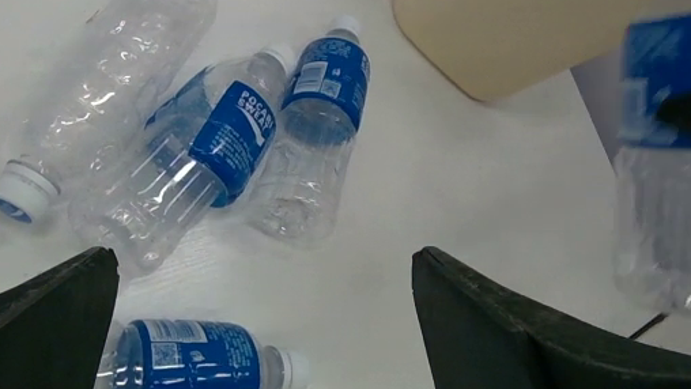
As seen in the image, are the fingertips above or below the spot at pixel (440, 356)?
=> In the image, the fingertips are above the spot at pixel (440, 356).
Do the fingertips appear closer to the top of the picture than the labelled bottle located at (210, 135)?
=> No.
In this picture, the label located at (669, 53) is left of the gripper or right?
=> From what I can see, right.
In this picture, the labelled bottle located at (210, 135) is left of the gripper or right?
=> From what I can see, left.
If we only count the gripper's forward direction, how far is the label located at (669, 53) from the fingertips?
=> 14.6 cm from the fingertips.
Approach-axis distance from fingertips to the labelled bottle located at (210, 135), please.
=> 15.0 cm more.
